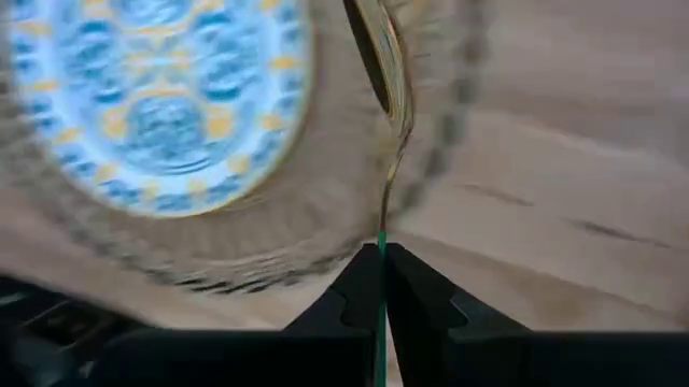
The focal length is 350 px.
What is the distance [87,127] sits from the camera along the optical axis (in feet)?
0.79

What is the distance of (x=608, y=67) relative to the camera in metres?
0.20

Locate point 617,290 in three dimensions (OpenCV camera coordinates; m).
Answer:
(0.173, 0.060, 0.222)

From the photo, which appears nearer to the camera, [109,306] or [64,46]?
[64,46]

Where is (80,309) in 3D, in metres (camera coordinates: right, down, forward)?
(-0.217, 0.091, 0.280)

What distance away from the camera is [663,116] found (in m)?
0.20

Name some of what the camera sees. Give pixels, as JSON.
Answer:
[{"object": "gold spoon", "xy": [390, 102]}]

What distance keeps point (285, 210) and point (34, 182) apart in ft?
0.68

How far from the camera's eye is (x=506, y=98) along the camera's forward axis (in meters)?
0.21

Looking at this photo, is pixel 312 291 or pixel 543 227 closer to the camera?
pixel 543 227

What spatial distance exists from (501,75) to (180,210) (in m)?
0.22

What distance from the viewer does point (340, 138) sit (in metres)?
0.23

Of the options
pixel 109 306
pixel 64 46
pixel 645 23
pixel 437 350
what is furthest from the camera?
pixel 109 306

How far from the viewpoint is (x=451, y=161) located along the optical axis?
0.22 meters

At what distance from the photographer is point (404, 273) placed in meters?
0.08

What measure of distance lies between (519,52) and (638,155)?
93mm

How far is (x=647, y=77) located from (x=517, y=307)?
0.16m

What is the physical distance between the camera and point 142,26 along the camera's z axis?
22.2 cm
